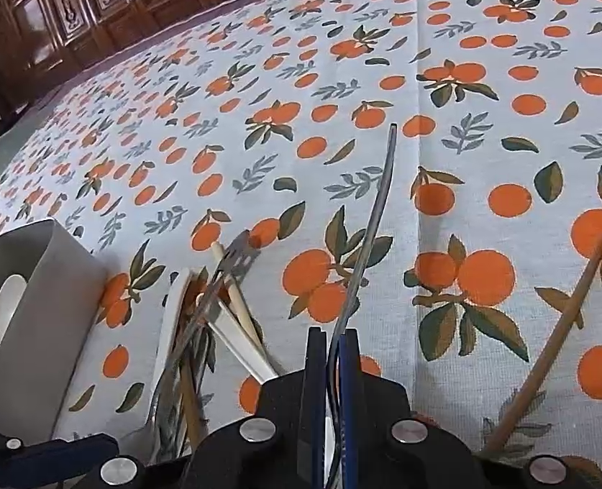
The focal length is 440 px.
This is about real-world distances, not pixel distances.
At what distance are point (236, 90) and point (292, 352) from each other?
28.8 centimetres

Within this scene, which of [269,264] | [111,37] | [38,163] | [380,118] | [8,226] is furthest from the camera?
[111,37]

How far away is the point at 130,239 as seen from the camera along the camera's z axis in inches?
12.08

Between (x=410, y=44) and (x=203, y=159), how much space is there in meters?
0.19

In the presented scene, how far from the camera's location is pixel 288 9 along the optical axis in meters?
0.51

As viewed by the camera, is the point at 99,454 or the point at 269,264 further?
the point at 269,264

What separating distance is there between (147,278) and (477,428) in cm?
21.1

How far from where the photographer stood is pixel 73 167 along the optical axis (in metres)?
0.47

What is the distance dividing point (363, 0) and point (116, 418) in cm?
45.8

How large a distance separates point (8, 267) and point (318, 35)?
36.1cm

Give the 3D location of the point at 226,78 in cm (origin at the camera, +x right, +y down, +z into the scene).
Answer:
(-7.8, -17.1, 43.1)

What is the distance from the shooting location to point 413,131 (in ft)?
0.83

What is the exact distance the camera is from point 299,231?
238 mm

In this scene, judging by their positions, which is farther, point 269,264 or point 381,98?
point 381,98

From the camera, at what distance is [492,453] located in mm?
129

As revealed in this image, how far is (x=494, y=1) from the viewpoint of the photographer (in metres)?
0.33

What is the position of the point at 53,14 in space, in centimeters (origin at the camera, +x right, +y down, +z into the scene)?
(-102.2, -91.5, 141.6)

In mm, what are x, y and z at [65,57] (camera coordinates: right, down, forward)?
(-987, -762, 1532)

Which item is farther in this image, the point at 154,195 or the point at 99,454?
the point at 154,195

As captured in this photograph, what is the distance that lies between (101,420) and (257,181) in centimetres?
17.5

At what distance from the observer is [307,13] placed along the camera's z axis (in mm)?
474

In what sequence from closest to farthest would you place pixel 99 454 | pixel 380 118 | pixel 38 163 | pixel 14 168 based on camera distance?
pixel 99 454
pixel 380 118
pixel 38 163
pixel 14 168

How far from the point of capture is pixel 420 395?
15.5 centimetres
